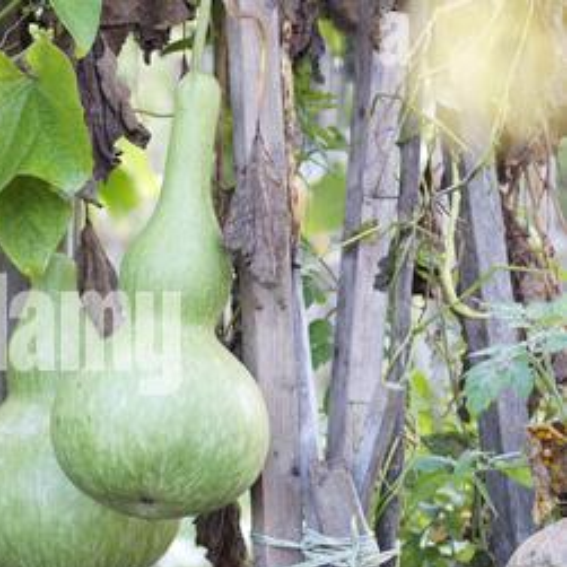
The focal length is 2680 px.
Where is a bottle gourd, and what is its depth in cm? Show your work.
Pixel: (211, 382)
Opposite edges: (152, 518), (197, 71)
Span in the image = sqrt((197 - 152)**2 + (518 - 71)**2) = 449 px
True span ~ 30.6 cm
Depth = focal length * true span / span in the image = 2680 * 30.6 / 449 = 182.6 cm
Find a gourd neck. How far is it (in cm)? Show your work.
Pixel: (184, 217)
Opposite edges: (181, 319), (199, 73)
Span in the image = sqrt((199 - 181)**2 + (319 - 73)**2) = 247 px
True span ~ 17.2 cm
Depth = focal length * true span / span in the image = 2680 * 17.2 / 247 = 186.6 cm
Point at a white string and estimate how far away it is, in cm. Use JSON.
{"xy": [337, 559], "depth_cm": 185.9}
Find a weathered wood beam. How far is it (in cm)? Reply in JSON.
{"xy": [367, 306], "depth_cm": 194.8}
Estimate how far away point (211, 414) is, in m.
1.803
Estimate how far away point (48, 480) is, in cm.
200.3
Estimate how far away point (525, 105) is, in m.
2.033
